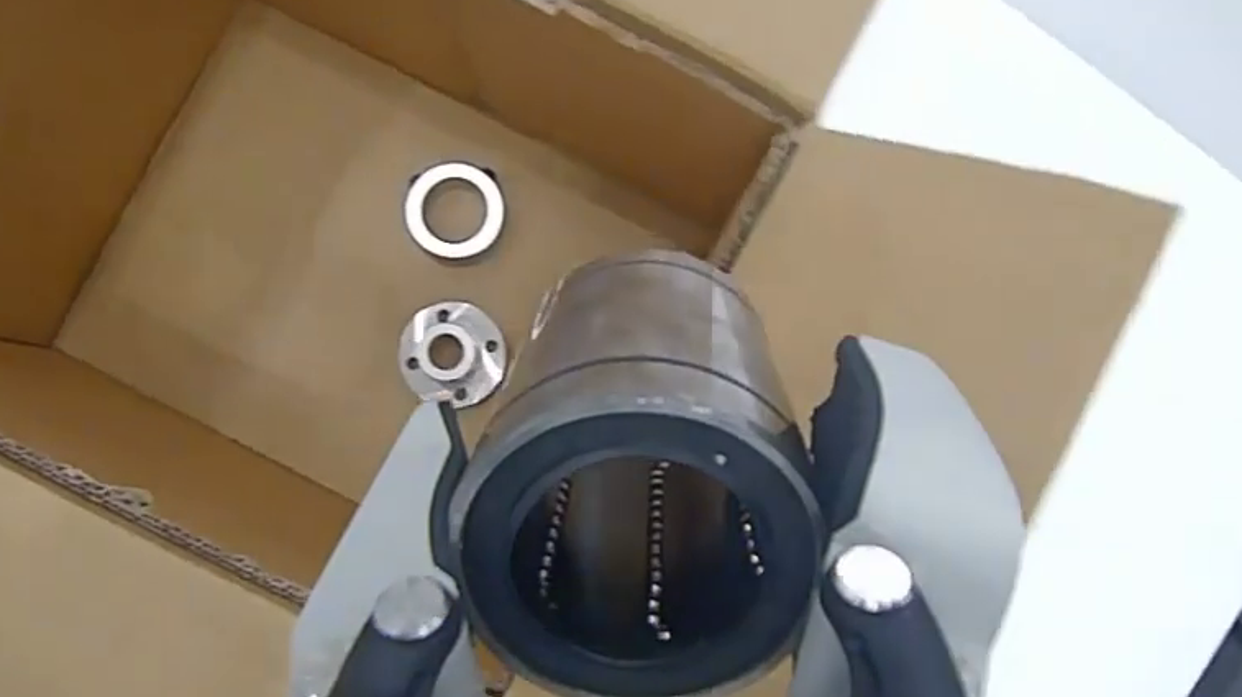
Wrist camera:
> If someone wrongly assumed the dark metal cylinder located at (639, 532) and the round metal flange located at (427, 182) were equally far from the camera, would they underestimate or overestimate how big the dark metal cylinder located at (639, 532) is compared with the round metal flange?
overestimate
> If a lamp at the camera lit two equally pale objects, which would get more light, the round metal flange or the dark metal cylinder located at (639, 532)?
the dark metal cylinder
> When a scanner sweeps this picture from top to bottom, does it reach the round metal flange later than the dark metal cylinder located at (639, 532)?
no
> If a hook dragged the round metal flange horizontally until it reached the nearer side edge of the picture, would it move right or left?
left
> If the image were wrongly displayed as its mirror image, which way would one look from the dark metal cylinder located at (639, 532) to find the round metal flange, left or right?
right
